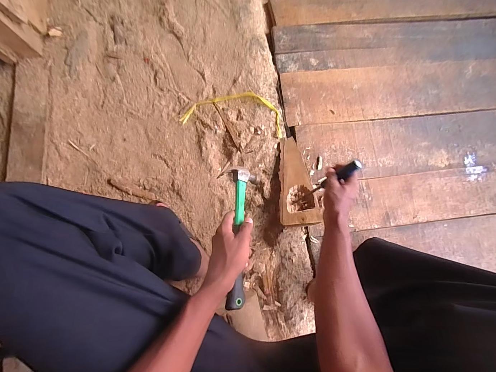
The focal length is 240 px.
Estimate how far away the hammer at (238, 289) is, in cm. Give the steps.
Opposite edges: (242, 167), (241, 308)
Real size parallel to the image plane ≈ 26.3 cm
Size in pixels = sqrt((242 - 241)^2 + (308 - 167)^2) = 141 px
Distance from the camera = focal length * real size / size in pixels = 240 * 26.3 / 141 = 44.8 cm
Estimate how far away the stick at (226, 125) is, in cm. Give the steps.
Opposite edges: (215, 103), (242, 152)
Real size parallel to the image plane ≈ 17.3 cm
Size in pixels = sqrt((242 - 215)^2 + (152 - 103)^2) = 56 px
Distance from the camera = focal length * real size / size in pixels = 240 * 17.3 / 56 = 74.1 cm
